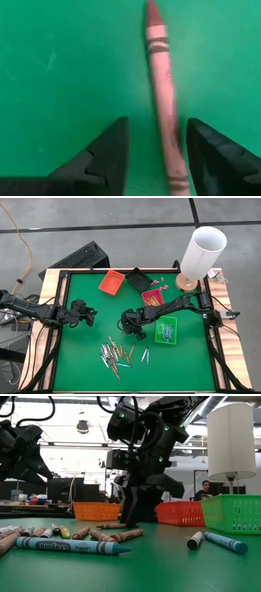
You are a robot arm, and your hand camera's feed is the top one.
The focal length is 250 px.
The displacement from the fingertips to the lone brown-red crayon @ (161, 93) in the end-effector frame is 0.3 centimetres to the right, 1.5 centimetres up and 0.4 centimetres forward.
